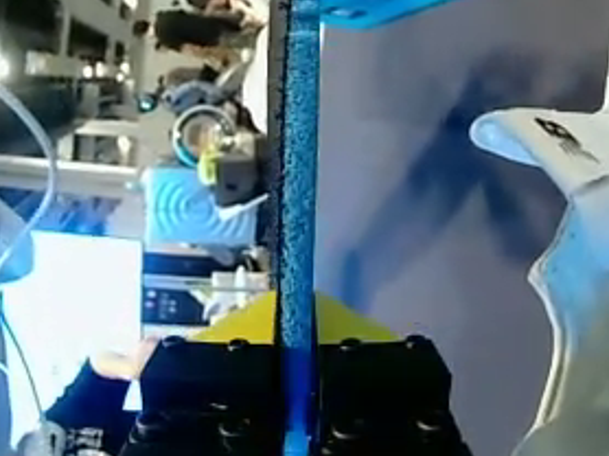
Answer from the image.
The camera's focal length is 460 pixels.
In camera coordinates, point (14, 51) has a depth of 5921 mm.
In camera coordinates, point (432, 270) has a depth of 499 mm.
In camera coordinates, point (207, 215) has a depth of 3228 mm.
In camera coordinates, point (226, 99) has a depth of 3422 mm.
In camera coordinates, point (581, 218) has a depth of 122 mm.
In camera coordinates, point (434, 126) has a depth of 492 mm.
